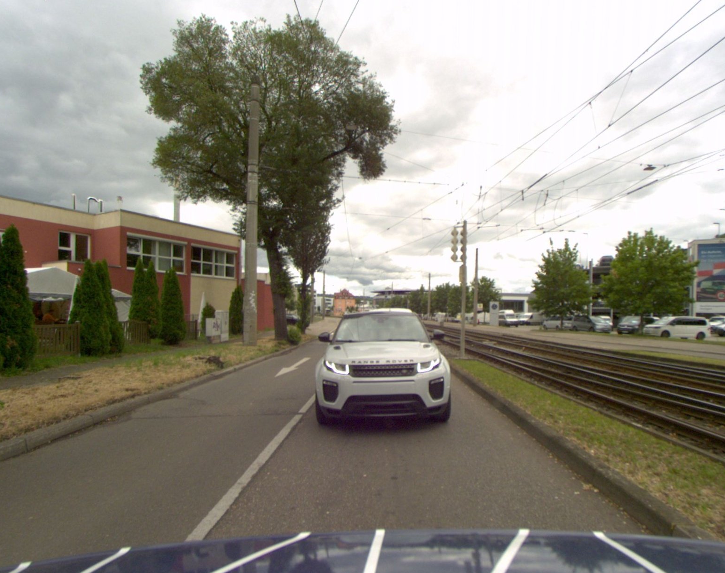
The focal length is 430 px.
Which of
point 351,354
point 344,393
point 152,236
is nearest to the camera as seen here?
point 344,393

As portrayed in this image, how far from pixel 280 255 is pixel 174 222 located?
386 inches

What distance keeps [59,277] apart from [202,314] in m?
8.56

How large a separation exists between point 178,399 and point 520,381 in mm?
8204

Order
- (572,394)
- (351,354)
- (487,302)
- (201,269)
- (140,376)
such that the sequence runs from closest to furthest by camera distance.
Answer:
(351,354)
(572,394)
(140,376)
(201,269)
(487,302)

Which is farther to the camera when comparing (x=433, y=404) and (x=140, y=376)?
(x=140, y=376)

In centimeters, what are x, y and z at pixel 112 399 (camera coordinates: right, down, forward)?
(-448, 205, 774)

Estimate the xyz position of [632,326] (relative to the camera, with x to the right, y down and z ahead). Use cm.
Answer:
(2472, 367, 3756)

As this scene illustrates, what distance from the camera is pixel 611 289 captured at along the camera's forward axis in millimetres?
32640

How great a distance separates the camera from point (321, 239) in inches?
1097

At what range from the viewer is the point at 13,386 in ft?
31.6

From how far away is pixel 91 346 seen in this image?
1330cm

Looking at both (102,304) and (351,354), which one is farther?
(102,304)

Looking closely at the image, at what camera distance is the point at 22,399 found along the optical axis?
7488mm

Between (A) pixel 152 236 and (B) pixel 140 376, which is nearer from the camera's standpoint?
(B) pixel 140 376

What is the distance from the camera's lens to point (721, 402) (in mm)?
7558

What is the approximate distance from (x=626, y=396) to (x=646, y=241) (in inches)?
1143

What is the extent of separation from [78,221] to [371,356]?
24841 mm

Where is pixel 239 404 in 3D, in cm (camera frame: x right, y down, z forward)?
(-239, 231, 830)

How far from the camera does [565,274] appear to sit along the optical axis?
1727 inches

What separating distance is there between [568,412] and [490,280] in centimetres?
6378

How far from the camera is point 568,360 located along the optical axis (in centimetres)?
1531

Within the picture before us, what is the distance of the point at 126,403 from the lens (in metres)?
7.64
